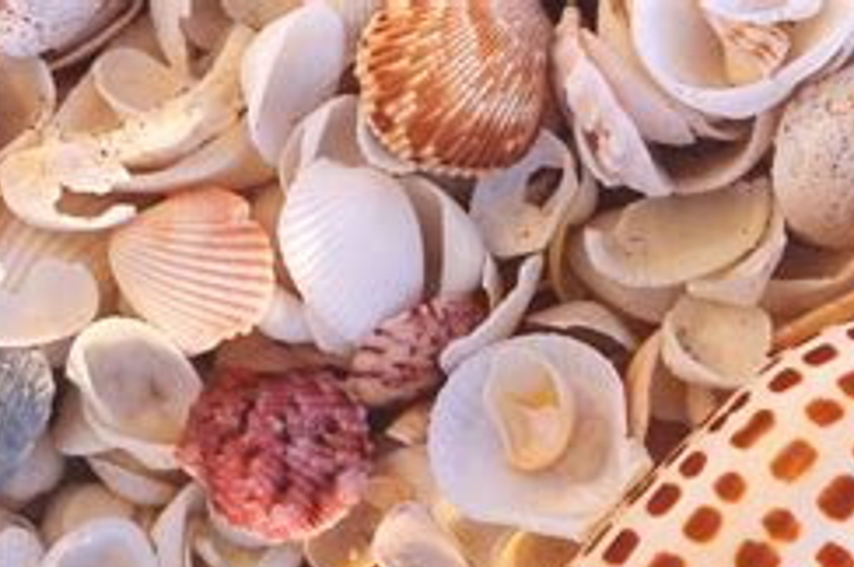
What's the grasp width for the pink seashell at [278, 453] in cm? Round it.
2
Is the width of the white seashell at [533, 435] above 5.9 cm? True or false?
false
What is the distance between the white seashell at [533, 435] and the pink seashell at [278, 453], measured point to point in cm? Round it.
3
